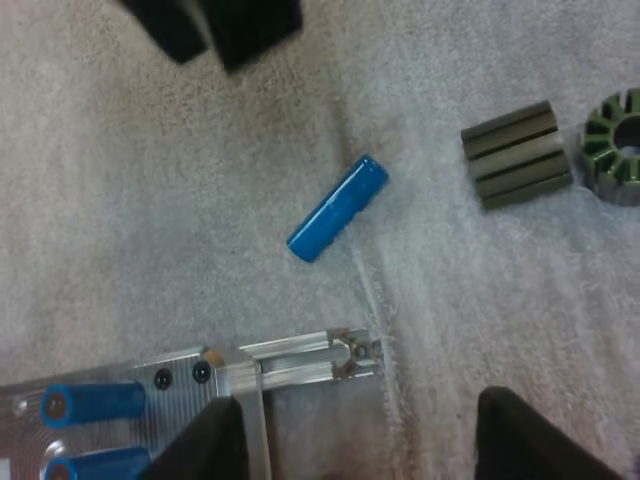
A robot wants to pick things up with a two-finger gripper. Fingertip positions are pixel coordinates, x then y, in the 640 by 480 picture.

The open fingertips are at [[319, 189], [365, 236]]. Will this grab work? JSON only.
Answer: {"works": true}

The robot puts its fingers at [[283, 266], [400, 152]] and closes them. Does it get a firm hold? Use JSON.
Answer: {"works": true}

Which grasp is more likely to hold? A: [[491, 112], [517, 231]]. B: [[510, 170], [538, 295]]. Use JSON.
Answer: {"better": "A", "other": "finger_hits_object"}

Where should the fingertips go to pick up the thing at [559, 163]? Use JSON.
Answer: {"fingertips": [[502, 109], [551, 220]]}

